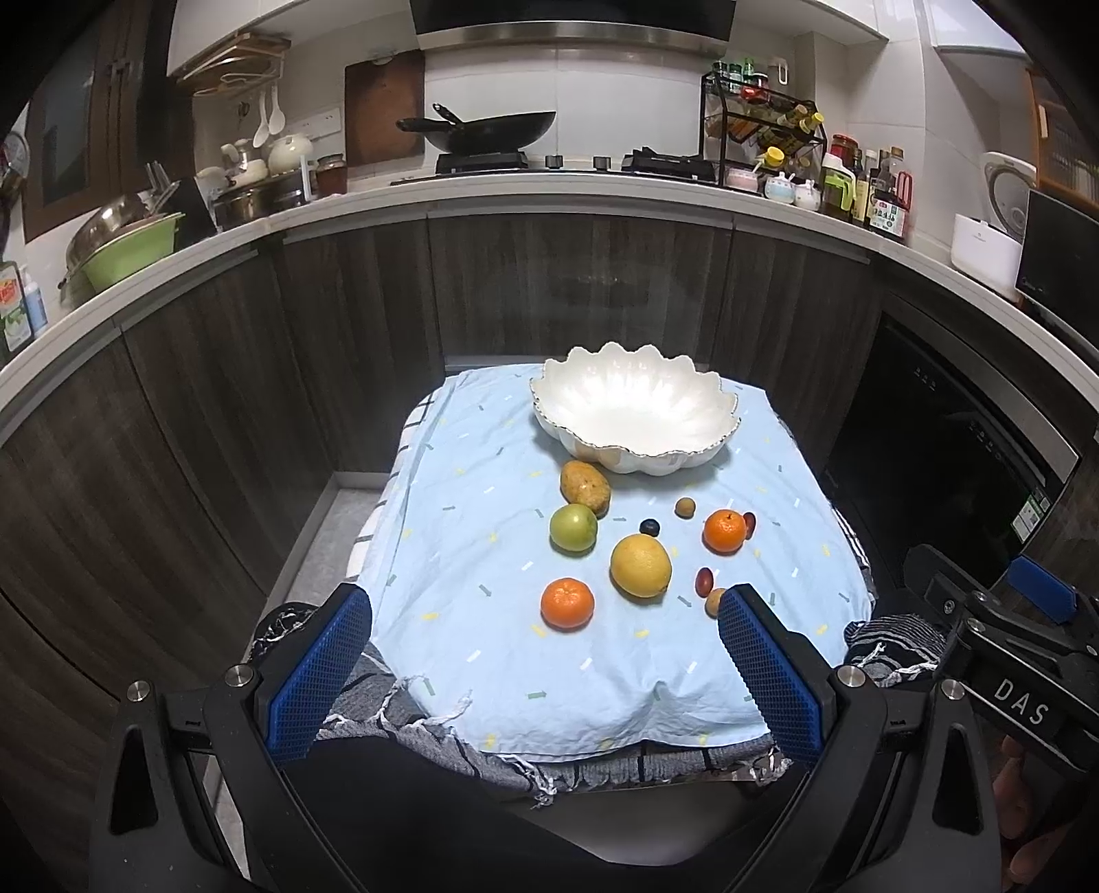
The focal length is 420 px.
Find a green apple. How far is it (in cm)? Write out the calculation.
Position in the image: (572, 527)
Edge pixels: (573, 503), (573, 555)
Size in the image = 555 - 503 = 52 px
Actual size ~ 5.0 cm
Distance from the camera = focal length * actual size / size in the image = 420 * 5.0 / 52 = 40.4 cm
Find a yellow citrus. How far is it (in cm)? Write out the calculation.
Position in the image: (641, 565)
Edge pixels: (640, 534), (640, 600)
Size in the image = 600 - 534 = 66 px
Actual size ~ 5.9 cm
Distance from the camera = focal length * actual size / size in the image = 420 * 5.9 / 66 = 37.5 cm
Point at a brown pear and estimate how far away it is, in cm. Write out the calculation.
Position in the image: (586, 486)
Edge pixels: (560, 474), (610, 498)
Size in the image = sqrt((610 - 560)**2 + (498 - 474)**2) = 55 px
Actual size ~ 6.1 cm
Distance from the camera = focal length * actual size / size in the image = 420 * 6.1 / 55 = 46.6 cm
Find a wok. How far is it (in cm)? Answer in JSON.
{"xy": [488, 131], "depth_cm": 70.5}
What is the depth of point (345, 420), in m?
0.989
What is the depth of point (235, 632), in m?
0.636
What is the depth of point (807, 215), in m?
0.587
